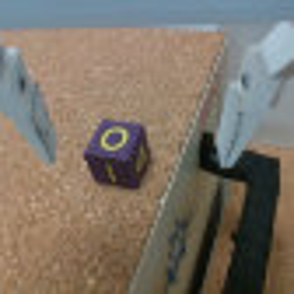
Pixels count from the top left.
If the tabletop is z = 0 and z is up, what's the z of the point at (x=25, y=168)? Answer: approximately 0.000 m
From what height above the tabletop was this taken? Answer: approximately 0.216 m
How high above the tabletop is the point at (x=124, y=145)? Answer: approximately 0.034 m
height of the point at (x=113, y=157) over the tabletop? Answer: approximately 0.034 m
